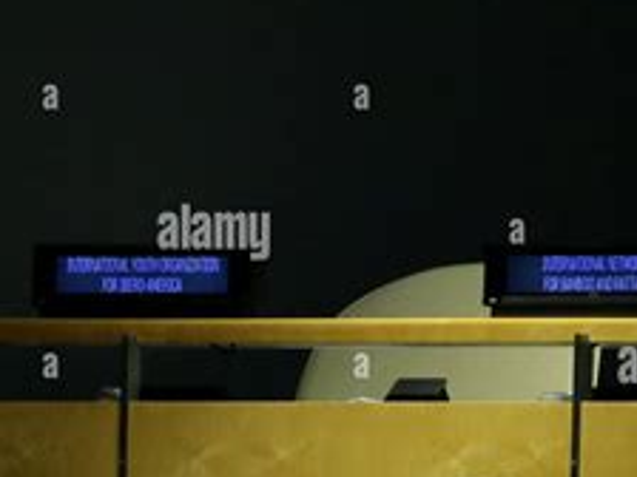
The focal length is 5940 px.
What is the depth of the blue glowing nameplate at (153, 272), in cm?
948.7
